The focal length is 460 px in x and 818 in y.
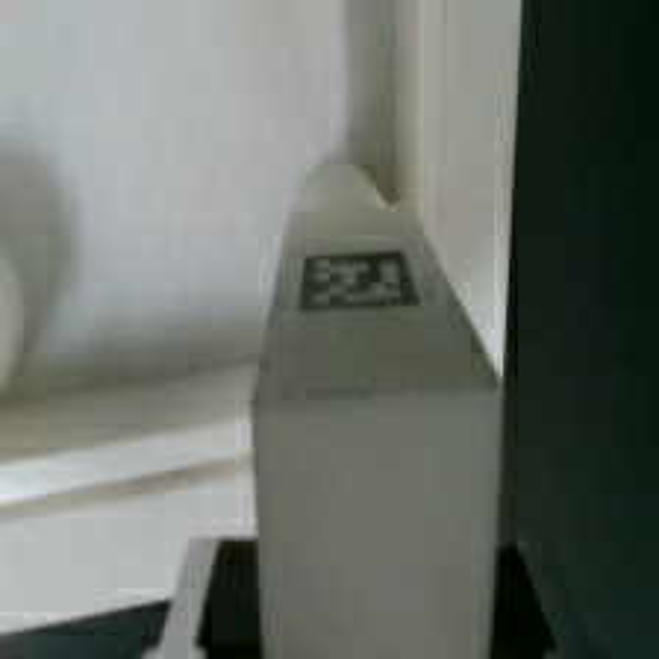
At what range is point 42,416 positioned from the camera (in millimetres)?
141

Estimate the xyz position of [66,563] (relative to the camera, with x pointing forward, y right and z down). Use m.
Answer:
(0.132, -0.076, 0.038)

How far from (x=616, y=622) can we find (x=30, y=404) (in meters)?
0.23

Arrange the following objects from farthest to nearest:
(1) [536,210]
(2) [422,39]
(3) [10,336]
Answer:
1. (1) [536,210]
2. (3) [10,336]
3. (2) [422,39]

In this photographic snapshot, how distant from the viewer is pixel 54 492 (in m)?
0.13

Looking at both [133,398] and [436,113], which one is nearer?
[436,113]

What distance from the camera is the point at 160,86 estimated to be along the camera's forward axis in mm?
136

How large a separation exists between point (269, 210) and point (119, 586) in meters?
0.08

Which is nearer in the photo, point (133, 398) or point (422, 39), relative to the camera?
point (422, 39)

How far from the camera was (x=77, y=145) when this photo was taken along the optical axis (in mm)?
136

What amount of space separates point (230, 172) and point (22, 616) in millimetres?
95

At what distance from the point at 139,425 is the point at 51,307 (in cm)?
3.9

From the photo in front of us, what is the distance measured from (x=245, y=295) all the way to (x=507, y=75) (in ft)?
0.28

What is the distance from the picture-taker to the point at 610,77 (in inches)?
5.99

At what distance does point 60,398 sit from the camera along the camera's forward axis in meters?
0.15

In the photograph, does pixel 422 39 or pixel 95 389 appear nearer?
pixel 422 39

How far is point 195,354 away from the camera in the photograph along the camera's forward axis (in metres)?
0.15

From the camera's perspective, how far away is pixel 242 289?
0.487ft

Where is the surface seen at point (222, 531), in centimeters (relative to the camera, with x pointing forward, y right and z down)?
(13.5, -3.3, 3.4)

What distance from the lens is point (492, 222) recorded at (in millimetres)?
127

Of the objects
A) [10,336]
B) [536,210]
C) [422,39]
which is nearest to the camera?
[422,39]

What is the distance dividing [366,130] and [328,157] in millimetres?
13

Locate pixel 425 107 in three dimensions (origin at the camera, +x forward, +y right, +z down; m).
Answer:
(0.120, 0.023, -0.031)
